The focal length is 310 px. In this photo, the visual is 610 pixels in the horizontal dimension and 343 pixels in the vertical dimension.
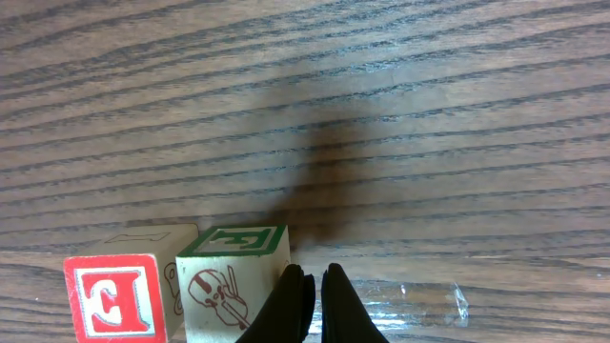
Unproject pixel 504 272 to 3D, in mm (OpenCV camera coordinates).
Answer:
(73, 37, 113)

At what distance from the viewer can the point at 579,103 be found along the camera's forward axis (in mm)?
103

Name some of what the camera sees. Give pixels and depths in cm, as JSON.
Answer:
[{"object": "red-edged cube", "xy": [109, 295], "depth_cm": 9.2}]

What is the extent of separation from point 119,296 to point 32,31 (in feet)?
0.34

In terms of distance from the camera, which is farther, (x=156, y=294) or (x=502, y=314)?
(x=502, y=314)

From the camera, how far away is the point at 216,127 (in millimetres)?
114

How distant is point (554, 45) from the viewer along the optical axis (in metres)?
0.10

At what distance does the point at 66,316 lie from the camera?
0.13 metres

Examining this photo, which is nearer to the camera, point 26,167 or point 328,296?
point 328,296

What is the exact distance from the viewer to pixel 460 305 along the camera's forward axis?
0.12 metres

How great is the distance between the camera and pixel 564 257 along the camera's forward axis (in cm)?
11.0

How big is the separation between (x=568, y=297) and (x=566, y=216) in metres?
0.03

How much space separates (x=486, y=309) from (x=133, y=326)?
0.400ft

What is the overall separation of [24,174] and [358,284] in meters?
0.14

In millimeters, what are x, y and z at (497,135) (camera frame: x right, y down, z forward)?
(66, -13, 107)

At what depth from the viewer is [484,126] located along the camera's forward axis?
0.11 meters

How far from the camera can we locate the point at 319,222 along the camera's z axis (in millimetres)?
116
